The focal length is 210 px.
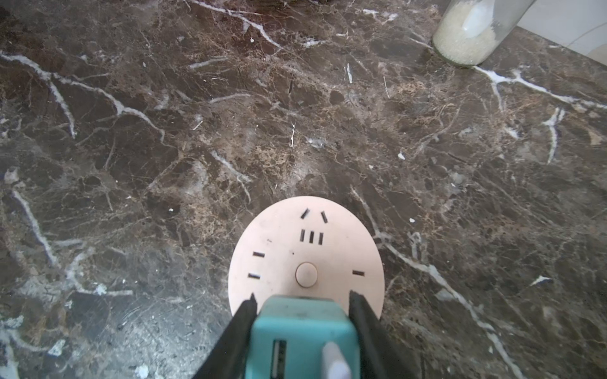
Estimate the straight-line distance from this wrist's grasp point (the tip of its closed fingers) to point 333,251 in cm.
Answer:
5.2

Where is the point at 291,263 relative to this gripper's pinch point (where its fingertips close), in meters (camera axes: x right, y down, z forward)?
(-0.008, -0.005, 0.044)

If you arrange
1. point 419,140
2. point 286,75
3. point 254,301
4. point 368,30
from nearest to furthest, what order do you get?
1. point 254,301
2. point 419,140
3. point 286,75
4. point 368,30

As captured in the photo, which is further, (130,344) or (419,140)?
(419,140)

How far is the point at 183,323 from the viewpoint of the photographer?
0.501ft

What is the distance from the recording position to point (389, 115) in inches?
8.45

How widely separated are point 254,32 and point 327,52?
9.0 centimetres

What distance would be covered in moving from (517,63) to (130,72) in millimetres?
432

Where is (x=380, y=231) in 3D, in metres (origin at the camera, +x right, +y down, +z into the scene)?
(0.064, 0.033, 0.176)

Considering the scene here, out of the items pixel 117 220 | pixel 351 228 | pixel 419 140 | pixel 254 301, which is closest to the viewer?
pixel 254 301

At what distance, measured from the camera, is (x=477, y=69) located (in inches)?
9.32

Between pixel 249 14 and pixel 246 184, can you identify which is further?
pixel 249 14

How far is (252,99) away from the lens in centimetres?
22.0

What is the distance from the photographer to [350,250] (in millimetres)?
142

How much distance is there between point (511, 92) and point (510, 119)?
3.5 cm

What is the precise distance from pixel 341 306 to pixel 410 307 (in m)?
0.064

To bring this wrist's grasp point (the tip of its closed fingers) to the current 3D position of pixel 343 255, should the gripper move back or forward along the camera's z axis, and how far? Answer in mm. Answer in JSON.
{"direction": "forward", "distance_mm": 46}

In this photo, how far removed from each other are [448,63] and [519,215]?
0.543 ft

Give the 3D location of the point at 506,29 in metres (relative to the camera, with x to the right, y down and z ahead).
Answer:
(0.197, -0.144, 0.205)

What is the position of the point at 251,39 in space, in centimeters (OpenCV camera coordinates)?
(-6.0, -16.3, 24.8)

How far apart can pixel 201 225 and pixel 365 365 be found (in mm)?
151

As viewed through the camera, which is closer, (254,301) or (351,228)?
(254,301)

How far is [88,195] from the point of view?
0.603 feet

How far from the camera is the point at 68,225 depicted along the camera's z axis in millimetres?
175

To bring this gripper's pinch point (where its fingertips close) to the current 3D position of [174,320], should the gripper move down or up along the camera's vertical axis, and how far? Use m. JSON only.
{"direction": "down", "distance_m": 0.038}

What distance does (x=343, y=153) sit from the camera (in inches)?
7.87

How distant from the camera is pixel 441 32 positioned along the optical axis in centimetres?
23.3
